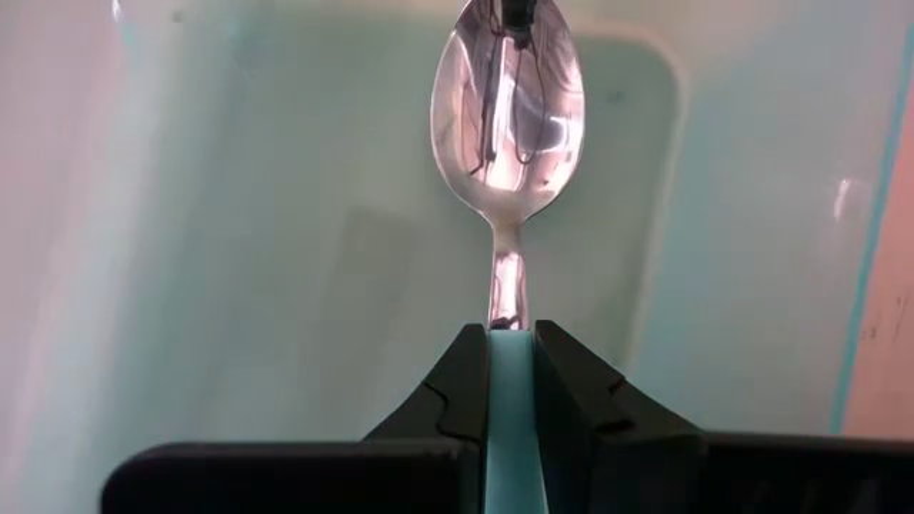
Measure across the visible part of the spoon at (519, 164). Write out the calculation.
True size ~ 3.3 cm
Edges: (437, 164), (576, 164)
Apparent size = 576 - 437 = 139 px
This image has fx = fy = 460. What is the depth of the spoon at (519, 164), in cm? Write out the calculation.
Distance from the camera = focal length * true size / apparent size = 460 * 3.3 / 139 = 10.9 cm
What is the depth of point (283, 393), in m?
0.136
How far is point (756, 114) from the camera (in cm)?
12.3
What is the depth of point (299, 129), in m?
0.139
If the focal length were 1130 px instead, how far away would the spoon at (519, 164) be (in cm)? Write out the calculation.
Distance from the camera = focal length * true size / apparent size = 1130 * 3.3 / 139 = 26.8 cm
